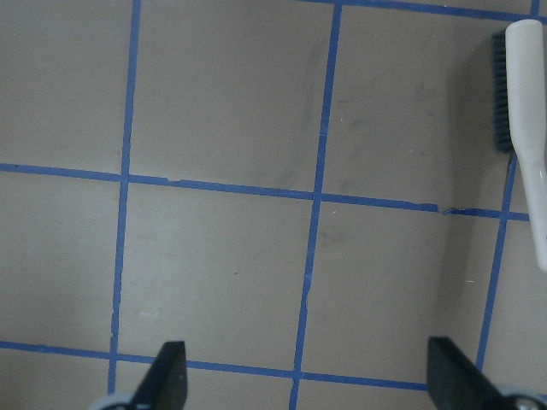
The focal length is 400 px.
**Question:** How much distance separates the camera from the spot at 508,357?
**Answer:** 52.2 centimetres

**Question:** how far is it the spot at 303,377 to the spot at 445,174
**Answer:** 32.3 centimetres

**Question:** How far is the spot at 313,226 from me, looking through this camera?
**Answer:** 50.6 centimetres

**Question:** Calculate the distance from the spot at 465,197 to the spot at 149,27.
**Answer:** 44.6 centimetres

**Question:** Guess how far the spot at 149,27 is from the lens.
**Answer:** 48.0 centimetres

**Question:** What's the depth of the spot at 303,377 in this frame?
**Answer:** 52.8 centimetres

